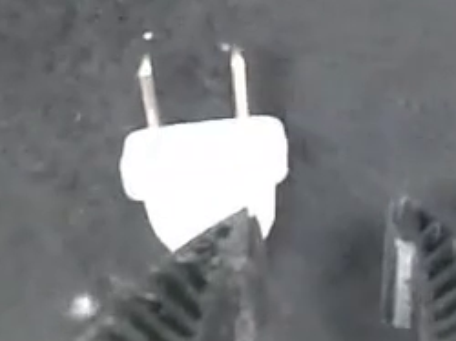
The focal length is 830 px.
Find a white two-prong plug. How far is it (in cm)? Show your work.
Pixel: (201, 168)
Endpoints: (121, 158), (287, 135)
Apparent size = √((287 - 121)² + (158 - 135)²) = 168 px
Real size ≈ 2.7 cm
Distance from the camera = focal length × real size / apparent size = 830 × 2.7 / 168 = 13.3 cm
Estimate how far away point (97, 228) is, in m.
0.14
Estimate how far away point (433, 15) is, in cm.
12.7
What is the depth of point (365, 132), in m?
0.13
